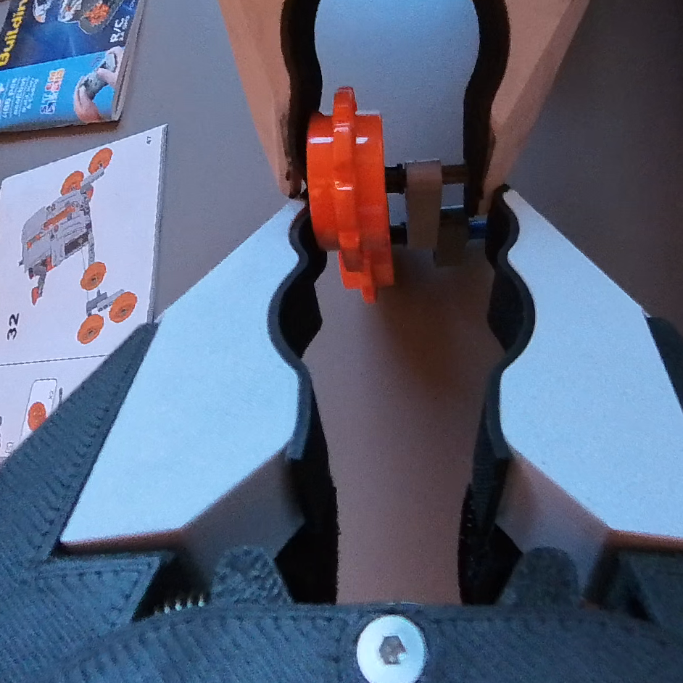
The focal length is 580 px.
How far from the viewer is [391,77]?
0.635 feet

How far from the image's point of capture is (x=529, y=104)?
0.109 m

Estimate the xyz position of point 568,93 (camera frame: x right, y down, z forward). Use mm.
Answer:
(68, -74, 158)

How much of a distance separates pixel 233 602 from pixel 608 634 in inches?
1.38

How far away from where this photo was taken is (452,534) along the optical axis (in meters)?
0.174

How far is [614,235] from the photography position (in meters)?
0.150

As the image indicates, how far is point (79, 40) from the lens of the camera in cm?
29.9

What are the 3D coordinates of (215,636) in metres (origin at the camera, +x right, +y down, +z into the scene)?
(-0.010, 0.025, 0.058)

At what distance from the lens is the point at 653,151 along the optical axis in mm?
144

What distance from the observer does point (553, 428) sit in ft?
0.245

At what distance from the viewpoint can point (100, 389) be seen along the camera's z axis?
88 millimetres

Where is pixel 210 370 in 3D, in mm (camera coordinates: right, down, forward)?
(-18, 3, 88)

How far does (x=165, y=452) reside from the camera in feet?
0.258
